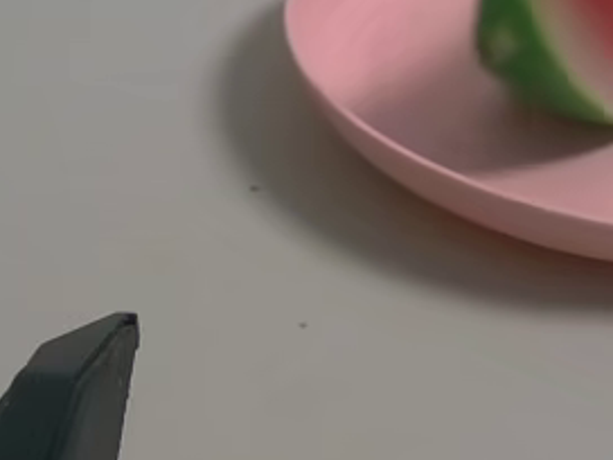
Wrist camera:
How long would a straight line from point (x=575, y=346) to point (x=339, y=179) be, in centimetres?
Taking depth into account, point (x=575, y=346) and point (x=339, y=179) are 7.8 centimeters apart.
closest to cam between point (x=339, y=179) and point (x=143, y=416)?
The nearer to the camera, of point (x=339, y=179) and point (x=143, y=416), is point (x=143, y=416).
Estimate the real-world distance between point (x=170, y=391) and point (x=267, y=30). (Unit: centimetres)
distance from point (x=170, y=391) to point (x=267, y=30) is roughly 14.4 centimeters
